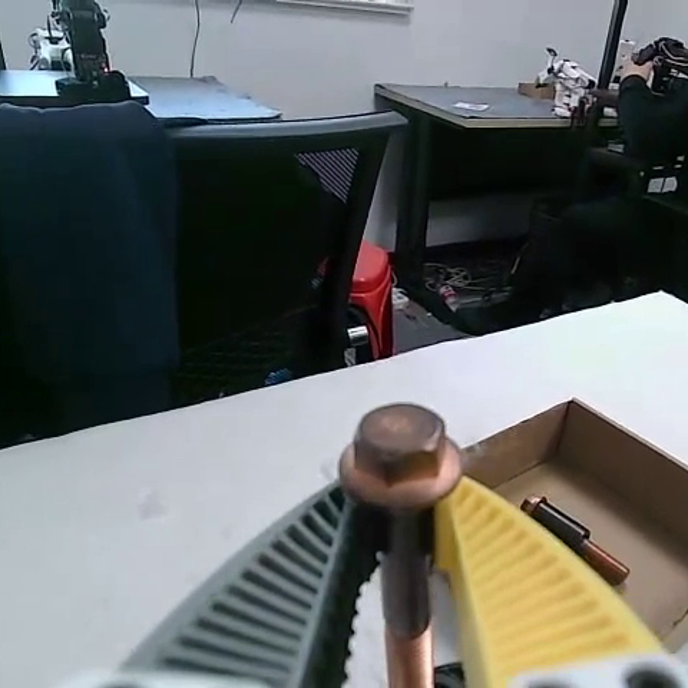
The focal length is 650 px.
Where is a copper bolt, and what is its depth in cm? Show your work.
Pixel: (569, 529)
Edges: (528, 497), (626, 579)
Span in the image = √((626 - 528)² + (579 - 497)²) = 128 px
Actual span ≈ 9.2 cm
Distance from the camera = focal length × actual span / span in the image = 650 × 9.2 / 128 = 46.7 cm
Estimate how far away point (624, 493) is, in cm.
53.2
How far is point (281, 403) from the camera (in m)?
0.60
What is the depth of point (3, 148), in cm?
58.0
